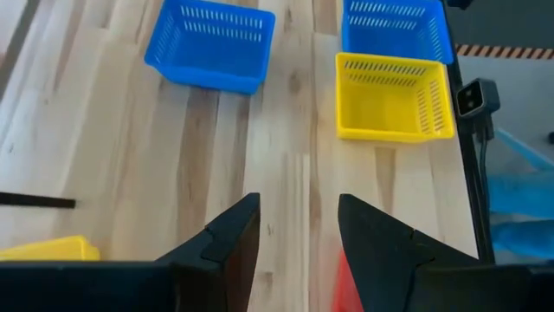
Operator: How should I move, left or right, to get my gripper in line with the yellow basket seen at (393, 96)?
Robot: That's right.
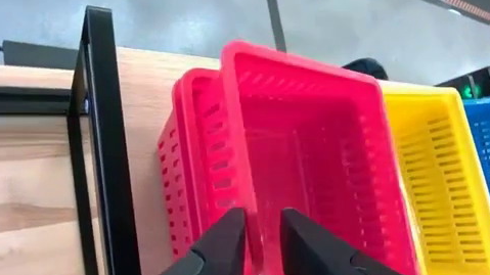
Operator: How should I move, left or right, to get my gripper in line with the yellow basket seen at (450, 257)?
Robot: That's right.
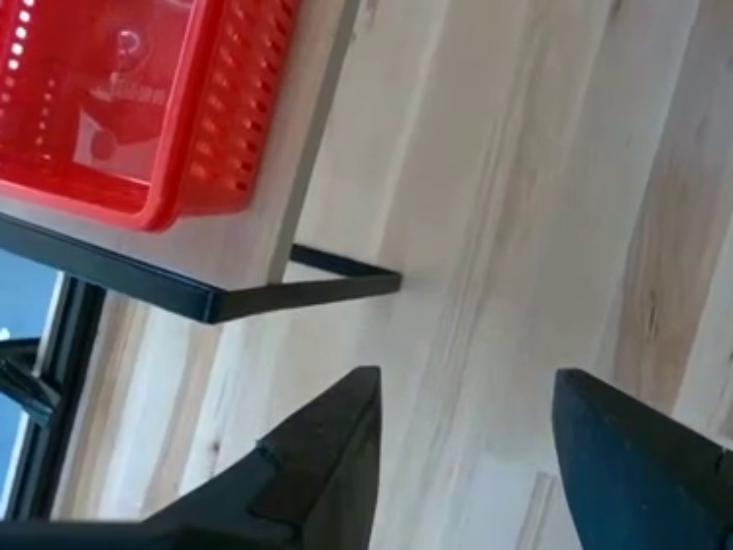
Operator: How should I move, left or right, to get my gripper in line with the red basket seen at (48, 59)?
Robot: That's left.
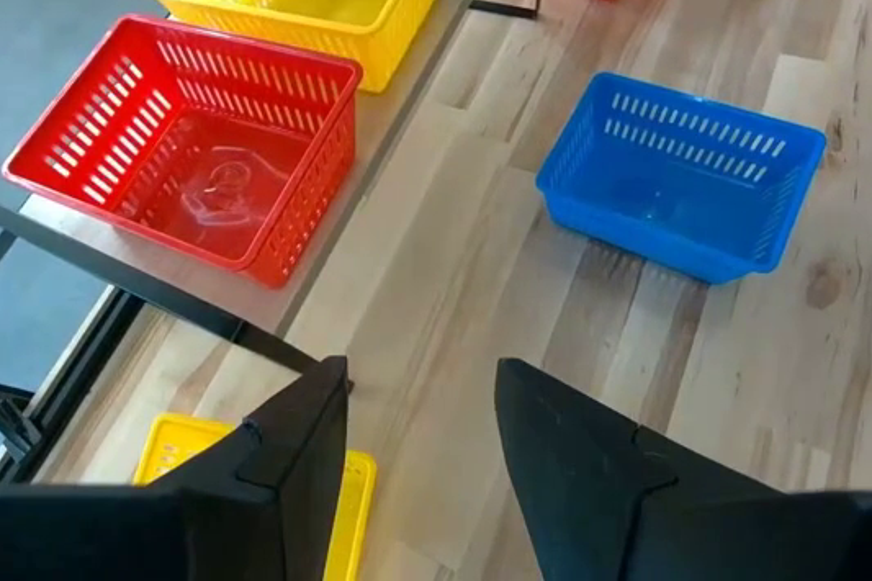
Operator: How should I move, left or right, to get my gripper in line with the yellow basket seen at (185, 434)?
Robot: That's left.
